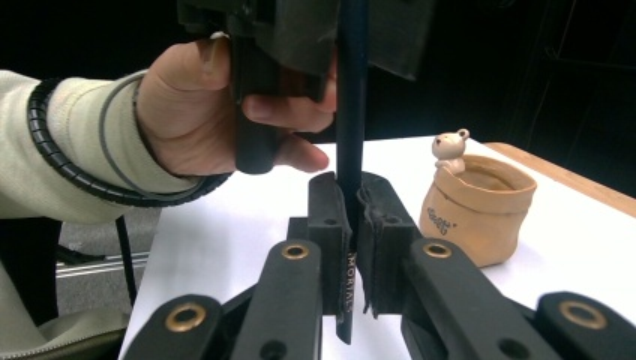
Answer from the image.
Input: Which is nearer in depth, the spot at pixel (459, 84) or the spot at pixel (287, 269)?
Output: The spot at pixel (287, 269)
Input: So how far away from us is the spot at pixel (291, 186) in this picture (m)?
Output: ~0.399m
Input: Quick check: how far is the spot at pixel (459, 84) from the spot at pixel (126, 120) (m)?
Output: ~1.314m
Input: If you measured from the camera, how much farther would the spot at pixel (171, 215) be than the spot at pixel (120, 134) (m)?
Output: ~0.132m
